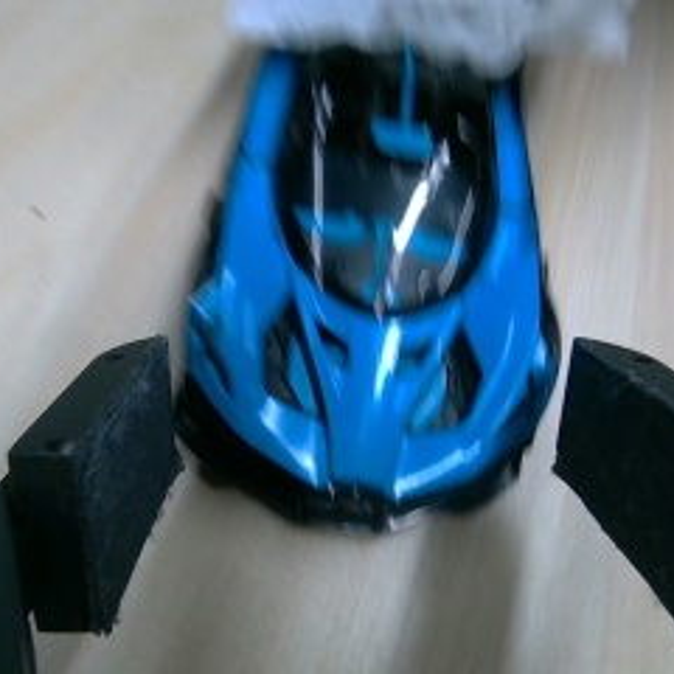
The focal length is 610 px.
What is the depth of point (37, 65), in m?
0.166
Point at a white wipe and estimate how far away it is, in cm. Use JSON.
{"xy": [481, 35], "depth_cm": 11.9}
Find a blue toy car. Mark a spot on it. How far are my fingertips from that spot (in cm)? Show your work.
Where the fingertips would meet: pixel (366, 377), depth ~ 11.4 cm
Blue toy car: pixel (374, 329), depth ~ 9.2 cm
Ahead = object depth - fingertip depth = 9.2 - 11.4 = -2.2 cm
Right of the fingertips ~ -0.1 cm
Down from the fingertips ~ -0.9 cm
Total distance = sqrt(ahead**2 + right**2 + down**2) = sqrt((-2.2)**2 + (-0.1)**2 + (-0.9)**2) = 2.4 cm
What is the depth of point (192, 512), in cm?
11.3
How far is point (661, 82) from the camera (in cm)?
19.6
